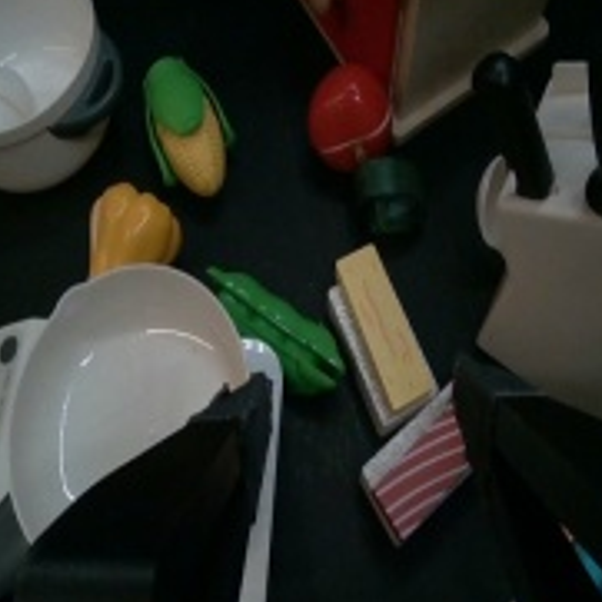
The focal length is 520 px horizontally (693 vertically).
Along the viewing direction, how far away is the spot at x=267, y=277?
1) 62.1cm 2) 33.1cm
2) 33.1cm
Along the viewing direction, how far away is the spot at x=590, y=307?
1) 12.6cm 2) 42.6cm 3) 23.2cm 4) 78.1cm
3) 23.2cm
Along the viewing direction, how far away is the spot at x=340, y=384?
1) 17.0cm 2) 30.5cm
2) 30.5cm
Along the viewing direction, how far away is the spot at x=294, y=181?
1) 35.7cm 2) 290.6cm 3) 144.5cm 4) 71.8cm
1) 35.7cm
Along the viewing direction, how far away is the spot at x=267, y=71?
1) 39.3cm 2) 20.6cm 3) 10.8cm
1) 39.3cm
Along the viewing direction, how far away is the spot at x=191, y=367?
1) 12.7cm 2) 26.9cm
2) 26.9cm
